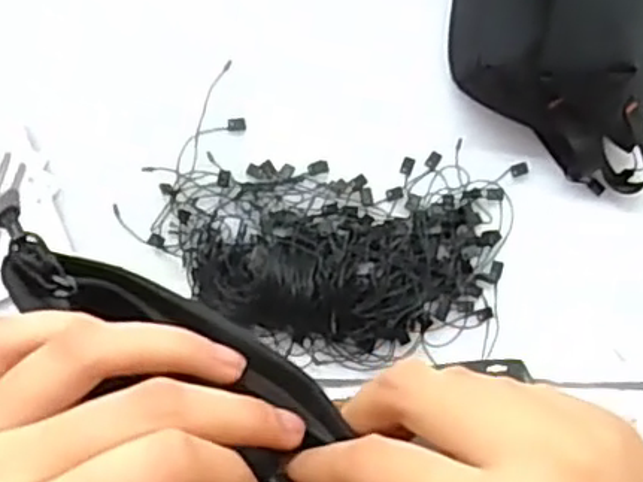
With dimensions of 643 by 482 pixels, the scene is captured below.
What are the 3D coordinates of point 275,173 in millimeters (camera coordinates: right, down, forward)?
(-26, -39, 507)

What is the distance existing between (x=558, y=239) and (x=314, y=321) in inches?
6.18

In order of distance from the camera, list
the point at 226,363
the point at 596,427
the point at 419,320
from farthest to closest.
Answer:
the point at 419,320 > the point at 226,363 > the point at 596,427

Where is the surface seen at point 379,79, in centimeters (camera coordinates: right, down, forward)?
(3.7, -9.8, 52.3)

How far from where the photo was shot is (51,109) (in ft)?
1.702

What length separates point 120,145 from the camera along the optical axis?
0.516 m

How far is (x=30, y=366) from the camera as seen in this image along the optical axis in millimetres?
216

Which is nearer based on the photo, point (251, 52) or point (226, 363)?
point (226, 363)

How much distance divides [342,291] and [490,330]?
92mm

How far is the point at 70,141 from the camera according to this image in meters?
0.517

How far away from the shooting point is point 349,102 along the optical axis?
20.45 inches

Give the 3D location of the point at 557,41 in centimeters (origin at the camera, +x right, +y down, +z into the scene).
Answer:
(12.7, -10.6, 45.2)

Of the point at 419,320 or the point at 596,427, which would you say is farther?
the point at 419,320

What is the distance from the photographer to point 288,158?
509 millimetres

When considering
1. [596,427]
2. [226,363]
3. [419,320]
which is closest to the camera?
[596,427]

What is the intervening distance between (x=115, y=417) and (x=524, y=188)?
35.2cm

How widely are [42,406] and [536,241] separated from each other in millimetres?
354

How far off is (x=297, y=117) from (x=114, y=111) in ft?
0.357

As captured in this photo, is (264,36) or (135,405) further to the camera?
(264,36)

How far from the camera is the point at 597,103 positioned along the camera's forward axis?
463 mm

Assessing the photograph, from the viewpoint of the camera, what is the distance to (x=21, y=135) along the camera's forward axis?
20.19 inches

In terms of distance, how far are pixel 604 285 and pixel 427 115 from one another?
0.487 feet

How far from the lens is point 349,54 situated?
1.731 feet
